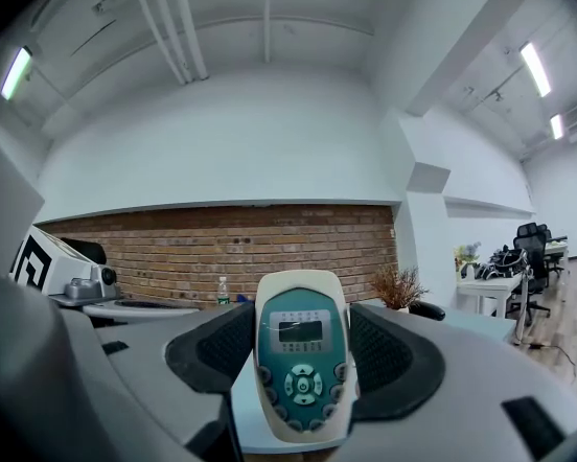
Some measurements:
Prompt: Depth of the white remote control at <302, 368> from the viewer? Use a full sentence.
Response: From the viewpoint of this photo, the white remote control at <302, 368> is 0.070 meters away.

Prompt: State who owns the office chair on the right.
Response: Can't tell from the photo.

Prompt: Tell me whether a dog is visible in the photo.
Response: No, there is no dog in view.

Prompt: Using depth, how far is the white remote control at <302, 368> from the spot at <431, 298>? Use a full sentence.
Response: The real-world distance between the white remote control at <302, 368> and the spot at <431, 298> is approximately 1.239 meters.

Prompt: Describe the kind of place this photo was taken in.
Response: It is an indoor office or workshop space with white walls, a brick section and a high ceiling.

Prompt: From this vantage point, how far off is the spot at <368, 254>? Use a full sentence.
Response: The camera is separated from the spot at <368, 254> by 1.019 meters.

